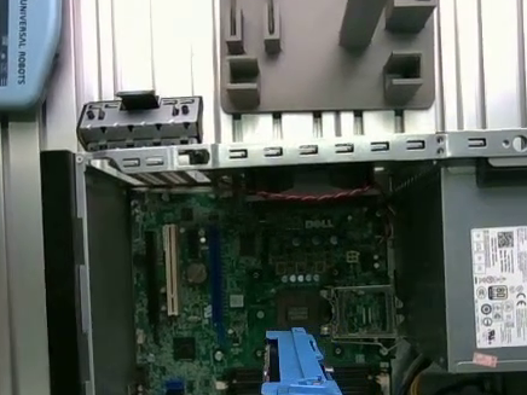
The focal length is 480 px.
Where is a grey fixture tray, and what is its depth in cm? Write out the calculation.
Position in the image: (324, 35)
Endpoints: (221, 36), (433, 36)
Size in pixels = 433 - 221 = 212 px
Real size ≈ 20.4 cm
Depth = focal length * real size / size in pixels = 480 * 20.4 / 212 = 46.2 cm
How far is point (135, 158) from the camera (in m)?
0.301
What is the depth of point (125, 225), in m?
0.440
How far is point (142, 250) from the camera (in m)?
0.457
